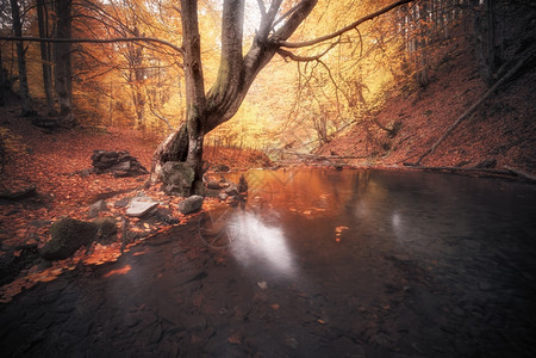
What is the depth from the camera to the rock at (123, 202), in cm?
408.2
